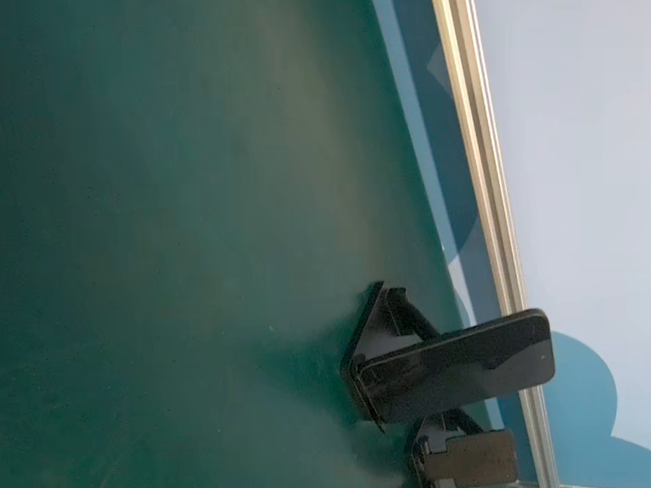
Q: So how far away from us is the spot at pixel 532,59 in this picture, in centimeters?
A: 48.3
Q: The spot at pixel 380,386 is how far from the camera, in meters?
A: 0.370
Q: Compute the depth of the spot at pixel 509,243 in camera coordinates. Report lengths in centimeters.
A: 53.5
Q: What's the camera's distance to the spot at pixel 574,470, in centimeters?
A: 78.6
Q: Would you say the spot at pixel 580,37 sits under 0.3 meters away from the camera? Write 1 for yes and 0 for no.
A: 0
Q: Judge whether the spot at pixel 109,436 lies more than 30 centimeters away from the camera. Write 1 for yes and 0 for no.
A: 0
